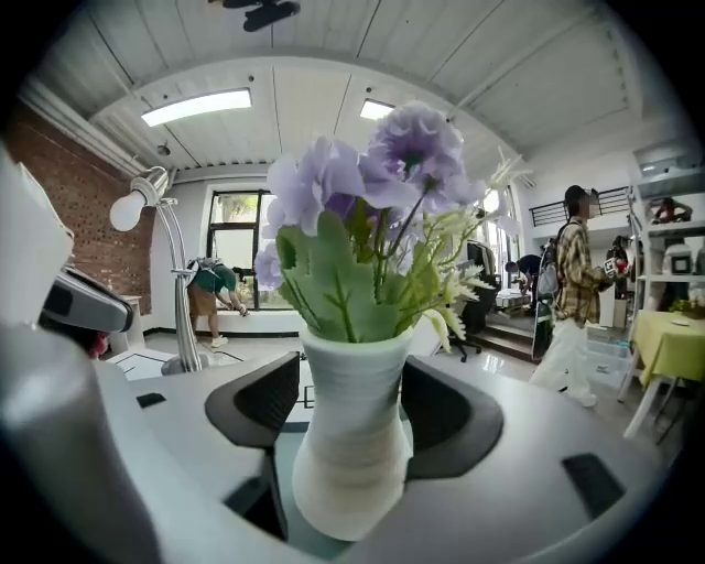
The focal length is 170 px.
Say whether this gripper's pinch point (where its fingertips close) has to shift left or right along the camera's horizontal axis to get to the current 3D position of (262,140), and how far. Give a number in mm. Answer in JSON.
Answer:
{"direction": "left", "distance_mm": 1191}

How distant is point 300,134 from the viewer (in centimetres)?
171.8

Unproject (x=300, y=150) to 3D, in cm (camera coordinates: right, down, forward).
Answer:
(-74.8, -187.7, 202.9)

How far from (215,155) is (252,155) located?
0.617 m

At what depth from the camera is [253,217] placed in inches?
101.04

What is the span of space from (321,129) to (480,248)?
12.206ft

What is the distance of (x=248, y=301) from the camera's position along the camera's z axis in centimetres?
259.1

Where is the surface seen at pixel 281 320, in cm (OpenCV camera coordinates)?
(-109.7, 65.4, 246.0)

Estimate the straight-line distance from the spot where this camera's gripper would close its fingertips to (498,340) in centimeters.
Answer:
269.8

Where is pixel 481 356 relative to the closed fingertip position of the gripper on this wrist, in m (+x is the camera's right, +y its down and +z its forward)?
(1.628, 0.916, 1.536)

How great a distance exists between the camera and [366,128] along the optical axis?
1.650 m

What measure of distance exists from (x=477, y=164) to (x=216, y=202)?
4554 mm

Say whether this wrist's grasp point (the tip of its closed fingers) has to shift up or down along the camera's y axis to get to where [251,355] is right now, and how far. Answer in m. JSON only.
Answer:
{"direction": "down", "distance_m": 0.901}

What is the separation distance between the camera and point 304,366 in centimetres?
39.1

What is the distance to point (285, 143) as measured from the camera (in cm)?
185.4

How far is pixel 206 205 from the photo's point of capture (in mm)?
2158

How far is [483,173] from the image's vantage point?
2.161 m

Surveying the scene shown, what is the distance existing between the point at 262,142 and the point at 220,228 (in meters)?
1.607

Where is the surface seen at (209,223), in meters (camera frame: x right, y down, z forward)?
(-2.485, -0.974, 2.326)

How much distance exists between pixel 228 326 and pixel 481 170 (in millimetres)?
4950

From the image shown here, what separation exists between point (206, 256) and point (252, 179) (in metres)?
1.537

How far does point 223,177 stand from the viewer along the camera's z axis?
211.5cm
